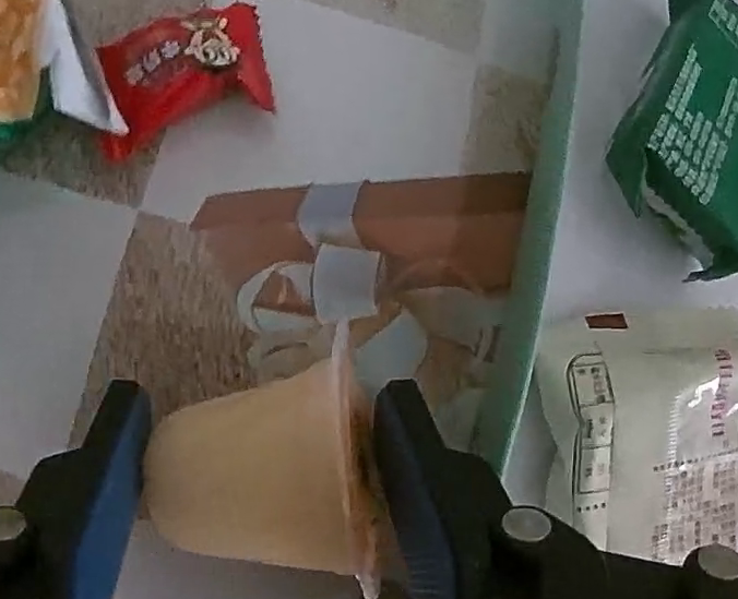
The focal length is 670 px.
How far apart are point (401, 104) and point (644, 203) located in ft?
0.201

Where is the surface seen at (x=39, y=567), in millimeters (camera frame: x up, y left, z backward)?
(-32, 37, -67)

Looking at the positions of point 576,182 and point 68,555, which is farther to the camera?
point 576,182

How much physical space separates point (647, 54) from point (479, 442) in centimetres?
11.7

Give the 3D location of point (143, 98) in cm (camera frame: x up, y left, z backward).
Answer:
(4.1, 4.5, -12.6)

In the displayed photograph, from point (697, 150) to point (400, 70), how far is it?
0.237 feet

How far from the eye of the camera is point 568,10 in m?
0.147

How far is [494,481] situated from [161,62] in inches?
3.94

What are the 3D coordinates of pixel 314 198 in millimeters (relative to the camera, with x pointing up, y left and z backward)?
(22, 11, -143)

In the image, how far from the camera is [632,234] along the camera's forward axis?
15.6 cm

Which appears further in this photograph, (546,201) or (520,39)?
(520,39)

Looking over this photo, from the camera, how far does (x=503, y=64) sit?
160 mm

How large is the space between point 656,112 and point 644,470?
7.5 cm

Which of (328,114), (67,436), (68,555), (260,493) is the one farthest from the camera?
(328,114)

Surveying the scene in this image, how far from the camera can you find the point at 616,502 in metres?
0.126

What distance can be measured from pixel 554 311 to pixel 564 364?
0.019 m

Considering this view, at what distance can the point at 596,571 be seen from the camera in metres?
0.071

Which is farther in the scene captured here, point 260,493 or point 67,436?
point 67,436

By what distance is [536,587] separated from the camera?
2.75 inches

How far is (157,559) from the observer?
0.124 meters

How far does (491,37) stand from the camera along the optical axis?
161 millimetres

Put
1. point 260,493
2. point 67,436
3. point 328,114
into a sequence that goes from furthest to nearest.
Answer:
1. point 328,114
2. point 67,436
3. point 260,493

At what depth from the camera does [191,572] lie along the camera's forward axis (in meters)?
0.125
